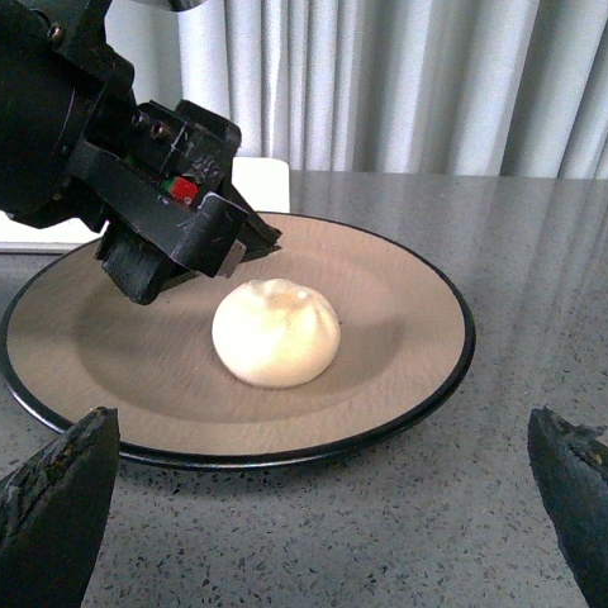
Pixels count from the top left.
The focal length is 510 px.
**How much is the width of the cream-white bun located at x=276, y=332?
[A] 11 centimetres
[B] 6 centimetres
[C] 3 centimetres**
B

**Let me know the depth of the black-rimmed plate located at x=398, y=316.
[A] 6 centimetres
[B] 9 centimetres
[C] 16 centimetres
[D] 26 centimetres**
D

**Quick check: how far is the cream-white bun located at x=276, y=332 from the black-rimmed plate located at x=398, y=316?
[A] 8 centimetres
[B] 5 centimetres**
A

